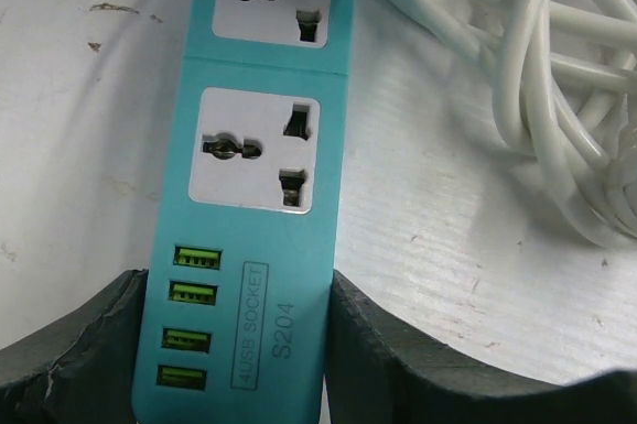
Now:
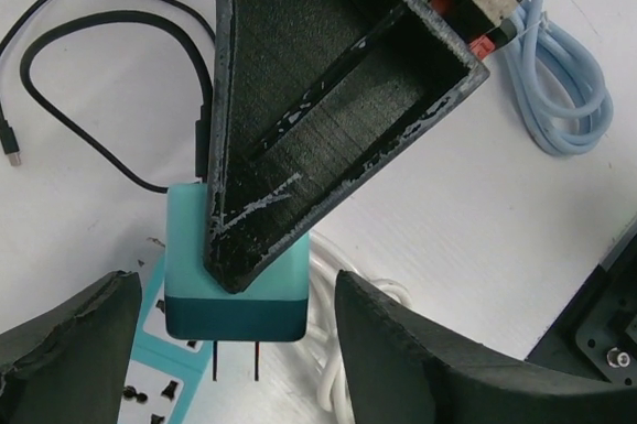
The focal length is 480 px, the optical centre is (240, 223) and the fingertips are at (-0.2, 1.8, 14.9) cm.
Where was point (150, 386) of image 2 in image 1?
[259, 123]
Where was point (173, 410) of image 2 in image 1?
[316, 153]
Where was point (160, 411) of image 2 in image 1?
[293, 162]
